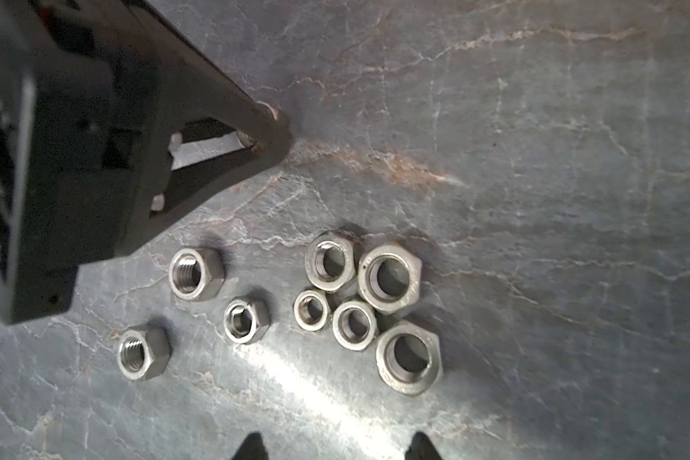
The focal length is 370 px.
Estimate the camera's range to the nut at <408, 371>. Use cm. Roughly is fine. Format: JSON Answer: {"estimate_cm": 14}
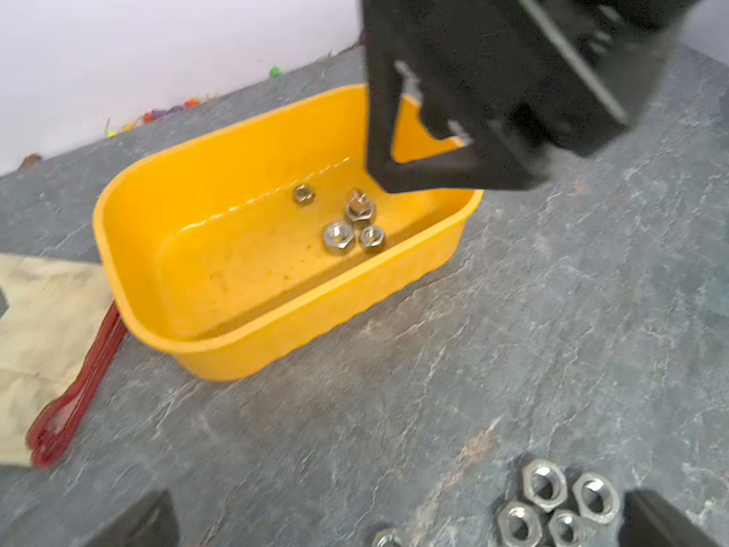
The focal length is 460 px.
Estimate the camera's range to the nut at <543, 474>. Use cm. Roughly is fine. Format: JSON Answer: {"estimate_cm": 27}
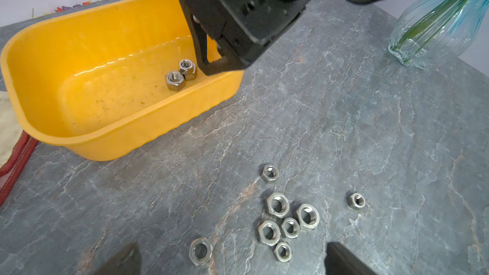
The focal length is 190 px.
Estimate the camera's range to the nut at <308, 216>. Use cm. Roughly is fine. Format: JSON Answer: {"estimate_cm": 21}
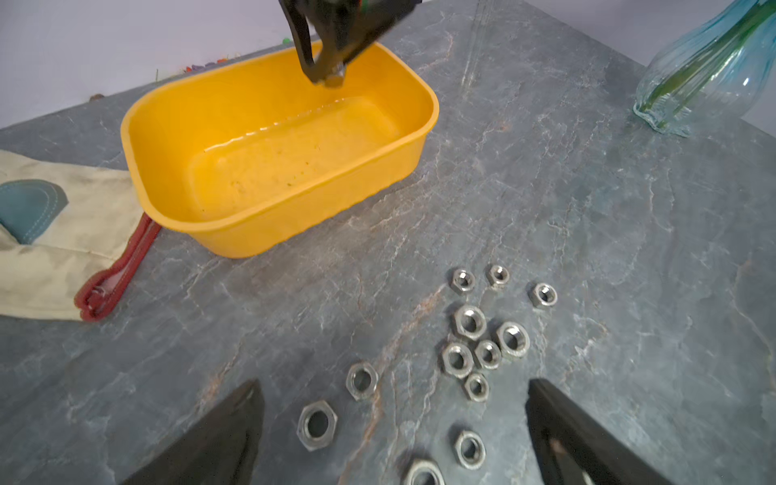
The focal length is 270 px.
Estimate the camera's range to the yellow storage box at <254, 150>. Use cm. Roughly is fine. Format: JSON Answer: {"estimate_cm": 29}
